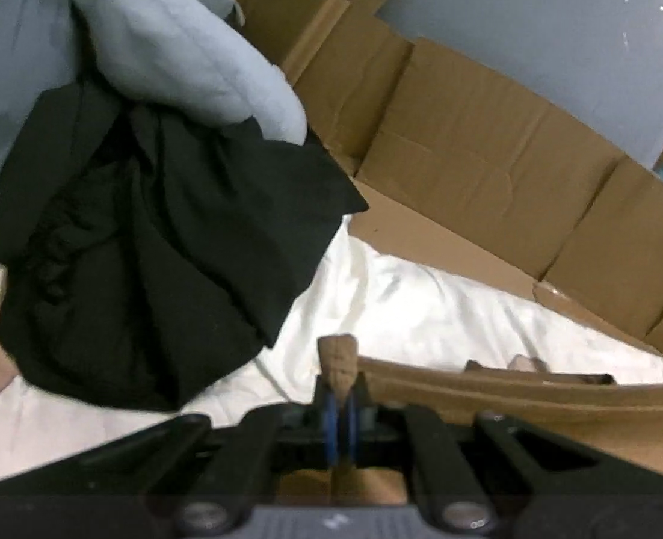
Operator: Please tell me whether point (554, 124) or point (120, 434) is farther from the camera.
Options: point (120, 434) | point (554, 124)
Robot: point (554, 124)
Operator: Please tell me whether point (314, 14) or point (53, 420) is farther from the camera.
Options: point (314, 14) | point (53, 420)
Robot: point (314, 14)
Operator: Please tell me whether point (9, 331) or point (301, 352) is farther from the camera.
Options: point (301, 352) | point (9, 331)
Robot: point (301, 352)
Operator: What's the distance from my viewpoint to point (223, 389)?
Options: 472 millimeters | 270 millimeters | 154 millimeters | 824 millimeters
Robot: 270 millimeters
